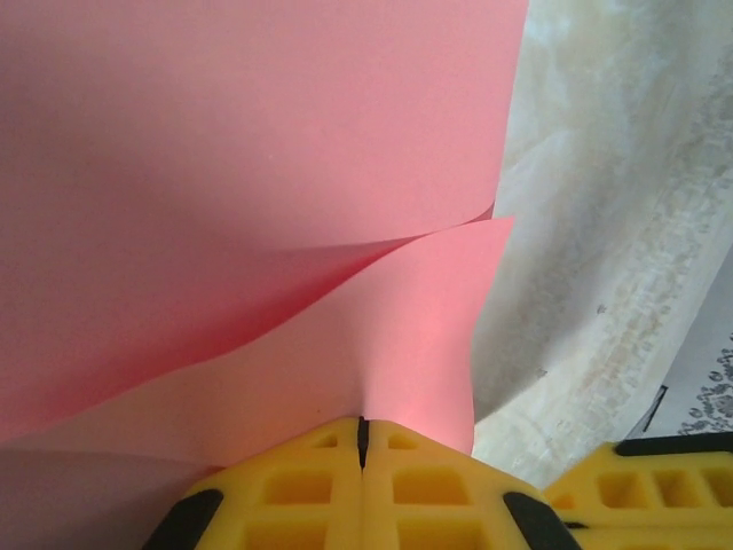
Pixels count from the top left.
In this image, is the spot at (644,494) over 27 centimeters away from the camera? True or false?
false
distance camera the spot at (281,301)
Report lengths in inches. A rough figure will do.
That's 3 inches.
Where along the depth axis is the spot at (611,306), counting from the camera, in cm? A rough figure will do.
I'd say 21 centimeters.
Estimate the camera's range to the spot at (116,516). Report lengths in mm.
The camera is 61 millimeters from the spot at (116,516).
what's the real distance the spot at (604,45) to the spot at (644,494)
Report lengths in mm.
Looks like 110 millimeters.
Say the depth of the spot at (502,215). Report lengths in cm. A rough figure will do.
Estimated at 11 centimeters.
